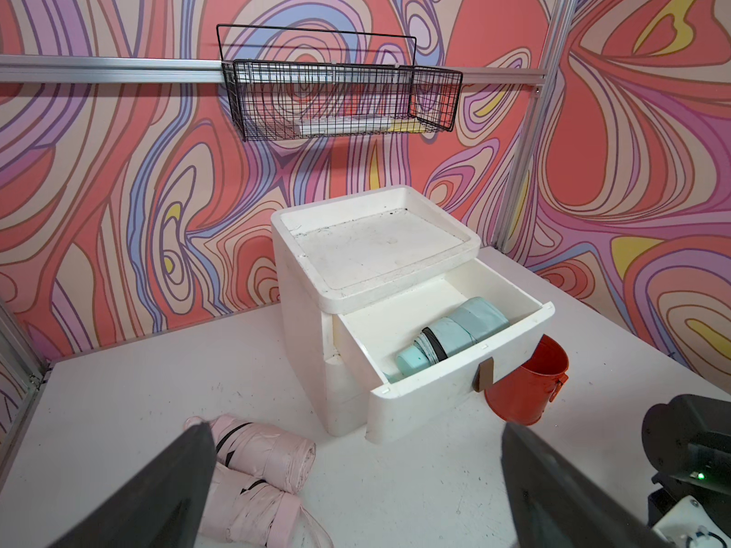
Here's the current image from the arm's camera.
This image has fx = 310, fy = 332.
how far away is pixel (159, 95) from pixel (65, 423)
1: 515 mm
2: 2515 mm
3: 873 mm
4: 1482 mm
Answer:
1
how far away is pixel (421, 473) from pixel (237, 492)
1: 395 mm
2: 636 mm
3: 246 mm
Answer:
3
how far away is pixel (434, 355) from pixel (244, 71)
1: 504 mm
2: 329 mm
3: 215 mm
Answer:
1
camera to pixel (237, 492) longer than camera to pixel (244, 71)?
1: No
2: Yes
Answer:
1
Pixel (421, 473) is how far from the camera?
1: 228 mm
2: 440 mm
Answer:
2
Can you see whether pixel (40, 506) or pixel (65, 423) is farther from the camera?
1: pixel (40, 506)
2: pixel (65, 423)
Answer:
2
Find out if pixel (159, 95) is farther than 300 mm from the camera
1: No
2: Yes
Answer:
2
